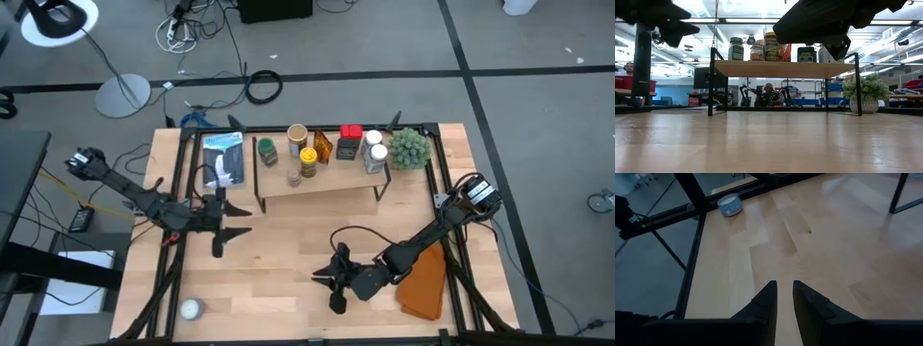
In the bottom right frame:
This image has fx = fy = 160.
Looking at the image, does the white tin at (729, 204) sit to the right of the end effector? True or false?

false

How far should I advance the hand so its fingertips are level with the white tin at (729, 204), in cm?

about 33.6 centimetres

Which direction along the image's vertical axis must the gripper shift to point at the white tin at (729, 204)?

up

